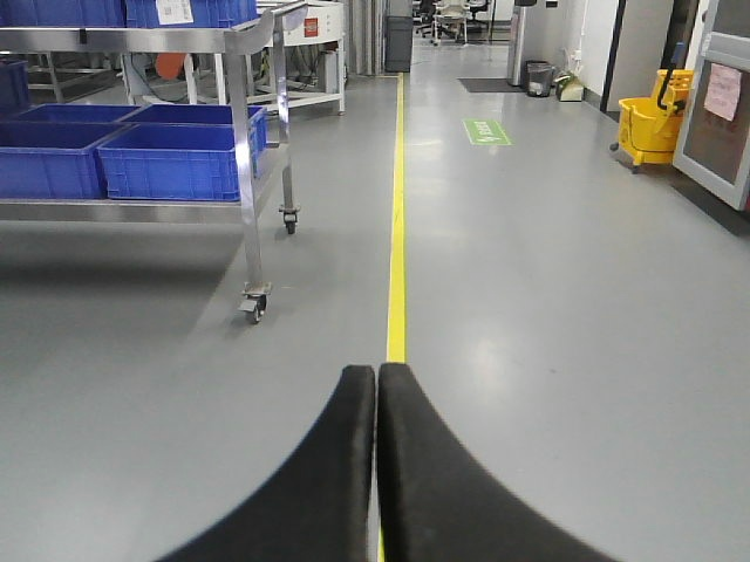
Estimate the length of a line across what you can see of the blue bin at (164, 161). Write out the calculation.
Physical size ≈ 39.3 cm
Endpoints: (102, 161), (234, 163)
Size in pixels = √((234 − 102)² + (163 − 161)²) = 132 px
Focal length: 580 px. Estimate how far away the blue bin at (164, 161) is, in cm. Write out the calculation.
Distance = focal length × physical size ÷ size in pixels = 580 × 39.3 ÷ 132 = 172.7 cm
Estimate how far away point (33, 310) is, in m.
1.936
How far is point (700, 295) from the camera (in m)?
2.084
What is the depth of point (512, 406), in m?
1.530
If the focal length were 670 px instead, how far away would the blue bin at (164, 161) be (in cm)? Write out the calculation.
Distance = focal length × physical size ÷ size in pixels = 670 × 39.3 ÷ 132 = 199.5 cm
